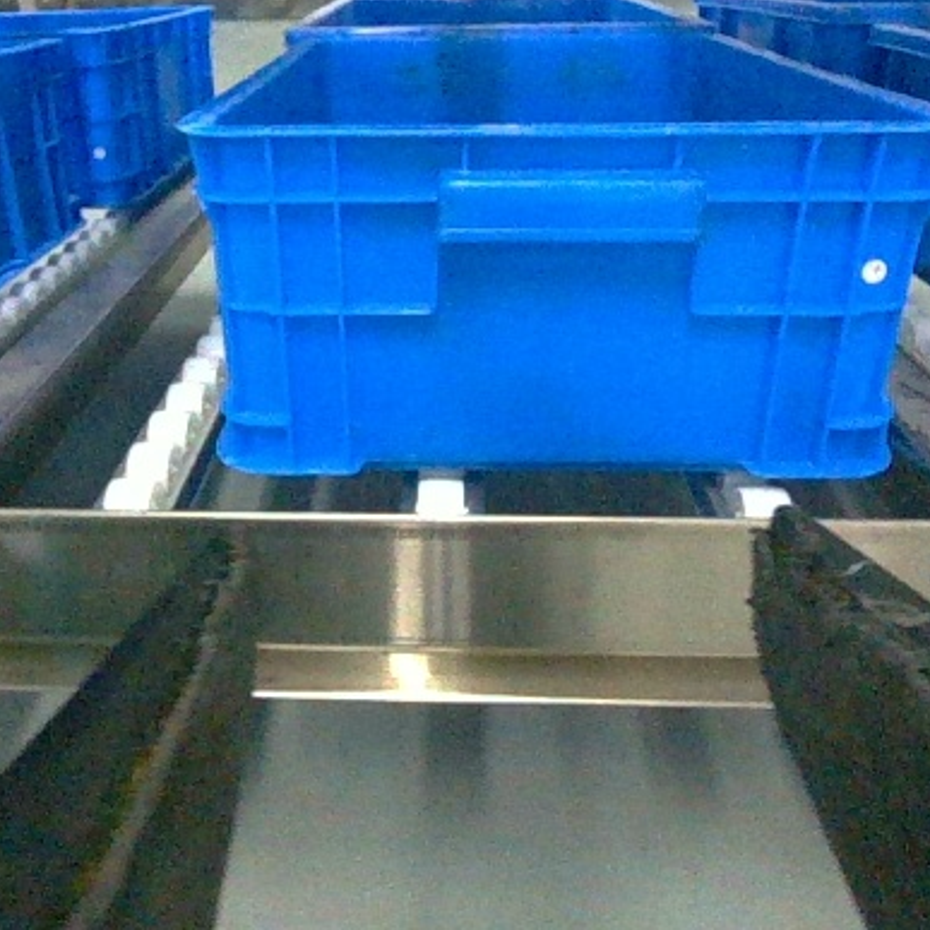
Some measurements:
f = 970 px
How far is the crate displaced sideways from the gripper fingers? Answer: right 0.056 m
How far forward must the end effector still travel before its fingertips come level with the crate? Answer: 0.286 m
